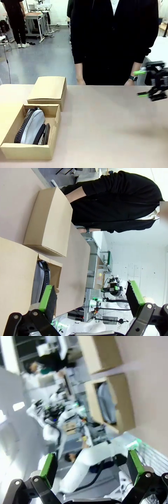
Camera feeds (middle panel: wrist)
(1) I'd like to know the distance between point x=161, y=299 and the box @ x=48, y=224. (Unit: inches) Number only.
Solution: 159.3
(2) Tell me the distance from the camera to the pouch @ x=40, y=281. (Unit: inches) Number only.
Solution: 15.8
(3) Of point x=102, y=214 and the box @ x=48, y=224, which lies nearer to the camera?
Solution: box @ x=48, y=224
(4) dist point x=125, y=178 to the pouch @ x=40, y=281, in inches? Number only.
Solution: 26.9
